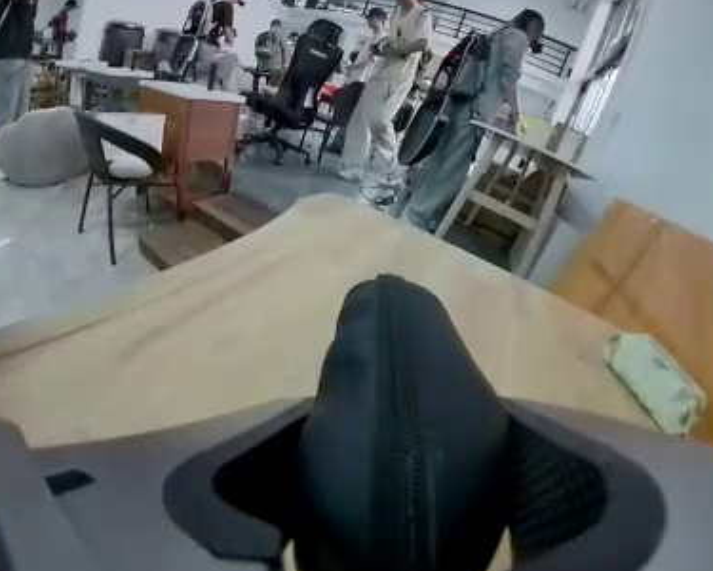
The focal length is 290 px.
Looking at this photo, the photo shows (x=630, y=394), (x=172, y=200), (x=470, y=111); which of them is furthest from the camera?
(x=172, y=200)

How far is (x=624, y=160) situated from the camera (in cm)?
92.3

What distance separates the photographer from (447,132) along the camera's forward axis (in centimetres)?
139.9

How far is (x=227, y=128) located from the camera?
1538 mm

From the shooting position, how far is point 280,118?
6.269ft

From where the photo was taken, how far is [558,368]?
0.30m

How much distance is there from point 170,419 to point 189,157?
1.70 m

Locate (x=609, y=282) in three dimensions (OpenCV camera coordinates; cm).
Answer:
(74.5, 0.8, 65.7)

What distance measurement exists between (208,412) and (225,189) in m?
1.84

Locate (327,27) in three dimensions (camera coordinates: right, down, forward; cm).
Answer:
(-27.0, -179.4, 158.3)

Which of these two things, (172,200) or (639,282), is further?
(172,200)

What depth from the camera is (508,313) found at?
38.1 centimetres

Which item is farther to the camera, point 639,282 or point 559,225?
point 559,225

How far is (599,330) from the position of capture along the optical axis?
1.336 feet

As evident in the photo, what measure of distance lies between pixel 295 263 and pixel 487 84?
1510mm

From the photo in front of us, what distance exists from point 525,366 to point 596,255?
814mm

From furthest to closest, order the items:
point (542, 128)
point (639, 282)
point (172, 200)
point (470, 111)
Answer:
point (172, 200) → point (470, 111) → point (542, 128) → point (639, 282)

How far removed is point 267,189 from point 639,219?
2.02 meters

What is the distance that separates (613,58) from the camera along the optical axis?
1925mm

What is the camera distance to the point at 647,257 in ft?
1.72

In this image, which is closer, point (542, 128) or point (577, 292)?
point (577, 292)

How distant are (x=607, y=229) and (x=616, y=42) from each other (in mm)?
3396

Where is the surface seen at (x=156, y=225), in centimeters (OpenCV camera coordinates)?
(-111.8, -30.6, 145.0)
